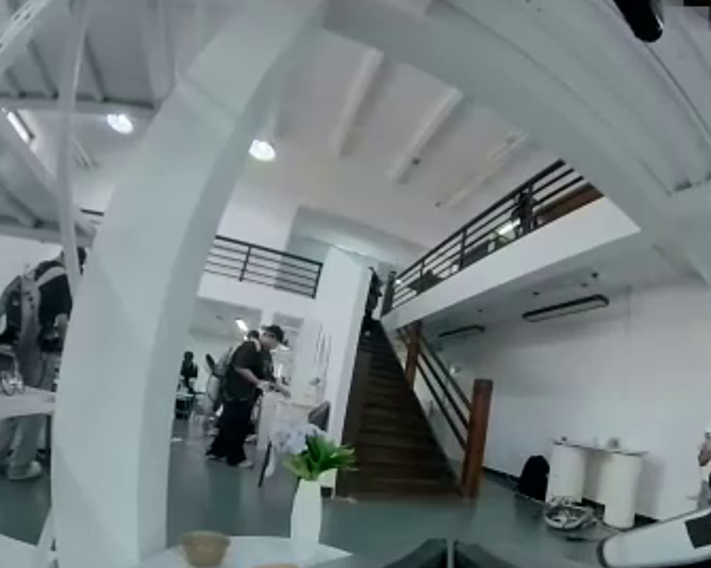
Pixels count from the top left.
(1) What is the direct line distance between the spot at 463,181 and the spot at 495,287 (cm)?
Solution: around 314.7 centimetres
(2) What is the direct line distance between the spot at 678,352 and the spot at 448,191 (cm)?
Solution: around 484.4 centimetres
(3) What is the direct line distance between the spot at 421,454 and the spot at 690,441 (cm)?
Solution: around 264.6 centimetres
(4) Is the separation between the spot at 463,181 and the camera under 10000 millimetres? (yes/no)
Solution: yes
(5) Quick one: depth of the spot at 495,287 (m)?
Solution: around 3.230 metres
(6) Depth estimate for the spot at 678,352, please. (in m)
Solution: around 1.915 metres
